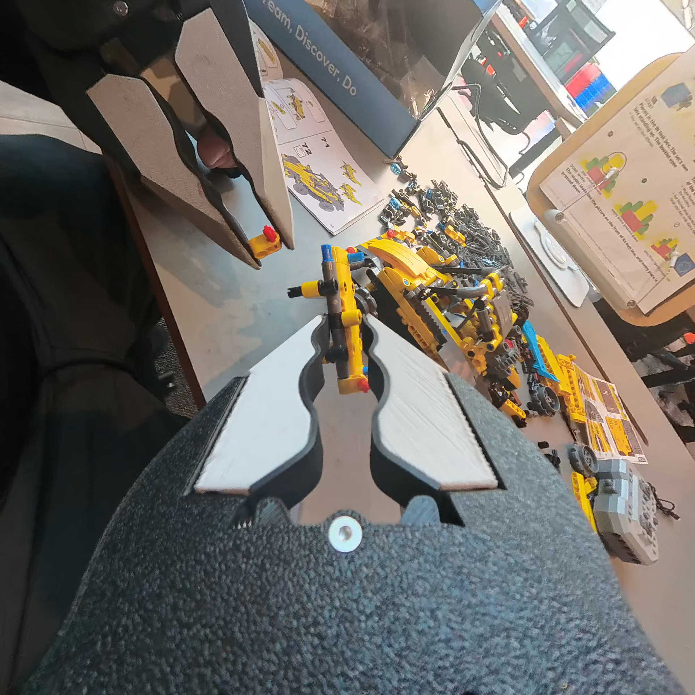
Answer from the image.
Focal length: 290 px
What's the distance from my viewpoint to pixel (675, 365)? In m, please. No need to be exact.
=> Depth: 2.56 m.
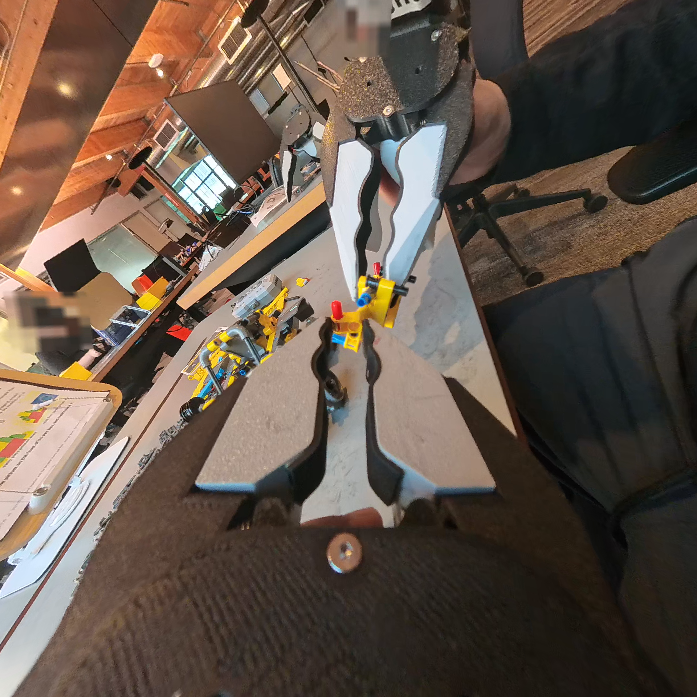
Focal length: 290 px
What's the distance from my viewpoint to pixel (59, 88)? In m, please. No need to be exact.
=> Depth: 3.31 m.
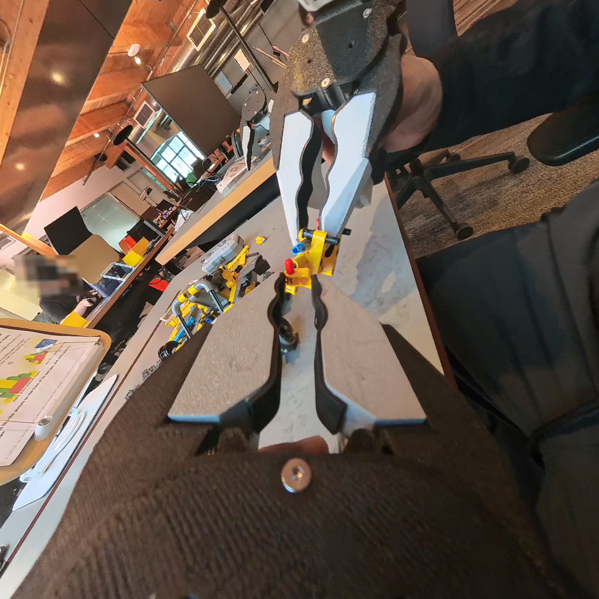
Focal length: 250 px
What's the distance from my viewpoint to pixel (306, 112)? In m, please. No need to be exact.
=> Depth: 0.19 m.
